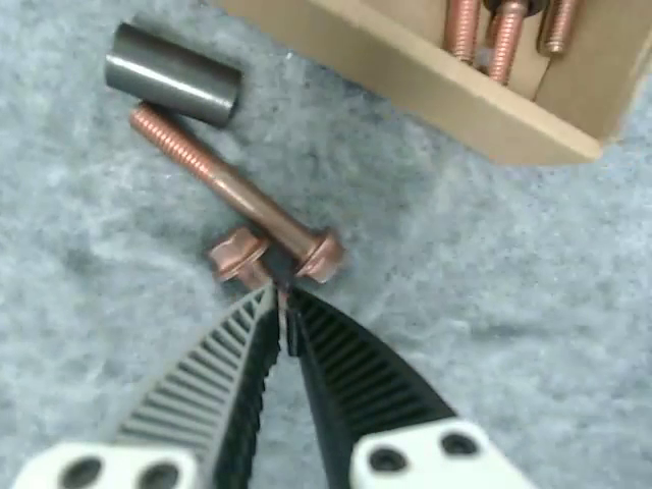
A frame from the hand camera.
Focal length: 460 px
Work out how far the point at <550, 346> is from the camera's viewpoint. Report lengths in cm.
15.9 centimetres
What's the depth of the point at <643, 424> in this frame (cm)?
16.8 centimetres
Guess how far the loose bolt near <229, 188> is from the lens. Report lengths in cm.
13.7 centimetres
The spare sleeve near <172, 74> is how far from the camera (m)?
0.126 metres
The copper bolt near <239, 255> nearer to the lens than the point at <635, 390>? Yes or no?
Yes
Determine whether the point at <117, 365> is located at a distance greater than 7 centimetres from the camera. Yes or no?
Yes
